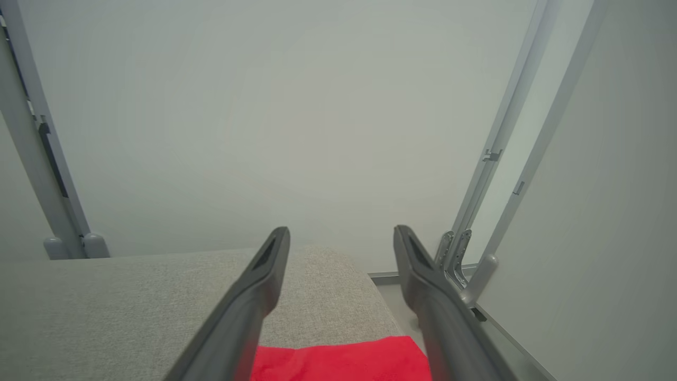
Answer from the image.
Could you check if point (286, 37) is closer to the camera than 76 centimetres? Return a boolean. true
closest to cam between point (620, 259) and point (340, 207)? point (620, 259)
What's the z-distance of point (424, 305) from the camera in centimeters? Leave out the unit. 8
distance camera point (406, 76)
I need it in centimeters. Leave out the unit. 58
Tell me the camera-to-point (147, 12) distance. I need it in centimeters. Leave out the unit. 42
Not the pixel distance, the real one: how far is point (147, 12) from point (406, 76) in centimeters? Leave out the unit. 50
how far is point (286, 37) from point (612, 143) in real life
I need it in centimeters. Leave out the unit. 63
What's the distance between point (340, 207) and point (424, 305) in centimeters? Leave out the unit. 63
